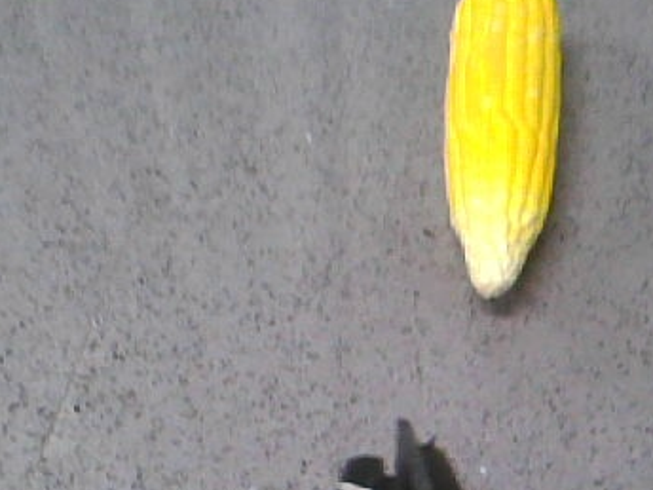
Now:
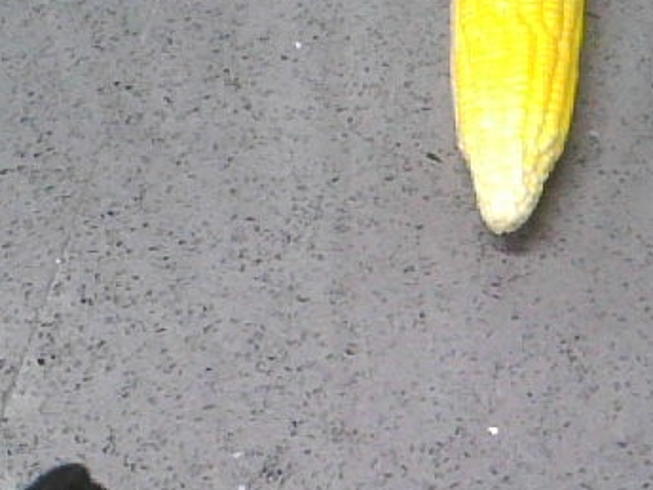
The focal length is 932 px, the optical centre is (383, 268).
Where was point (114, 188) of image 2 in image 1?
[144, 260]
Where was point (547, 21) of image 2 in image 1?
[527, 115]
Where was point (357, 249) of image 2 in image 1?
[361, 312]
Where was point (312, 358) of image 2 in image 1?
[319, 406]
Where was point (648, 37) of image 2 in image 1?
[619, 132]
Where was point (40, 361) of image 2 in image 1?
[76, 409]
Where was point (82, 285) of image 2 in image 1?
[114, 343]
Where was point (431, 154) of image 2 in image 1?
[427, 231]
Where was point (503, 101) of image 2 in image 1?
[490, 182]
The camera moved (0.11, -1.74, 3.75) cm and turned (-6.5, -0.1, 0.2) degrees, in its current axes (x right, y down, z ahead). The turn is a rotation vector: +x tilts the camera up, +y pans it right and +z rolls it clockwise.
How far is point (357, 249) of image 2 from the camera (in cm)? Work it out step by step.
Match in image 1: (361, 312)
Lens distortion: small
Without the rotation = (361, 312) rotated by (6.5, 0.1, -0.2) degrees = (363, 206)
Parallax in y = 206 − 249 = -43 px
Pixels from centre = 206 − 268 = -62 px
Depth = (focal length × move down − pixels from centre × move ahead) ÷ parallax = (932 × (-1.74) − (-62) × 3.75) ÷ (-43) = (-1621.68 − (-232.5)) ÷ (-43) = -1389.18 ÷ (-43) = 32.3 cm
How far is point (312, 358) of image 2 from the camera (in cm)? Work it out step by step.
Match in image 1: (319, 406)
Lens distortion: small
Without the rotation = (319, 406) rotated by (6.5, 0.1, -0.2) degrees = (322, 299)
Parallax in y = 299 − 358 = -59 px
Pixels from centre = 299 − 268 = 31 px
Depth = (focal length × move down − pixels from centre × move ahead) ÷ parallax = (932 × (-1.74) − 31 × 3.75) ÷ (-59) = (-1621.68 − 116.25) ÷ (-59) = -1737.93 ÷ (-59) = 29.5 cm
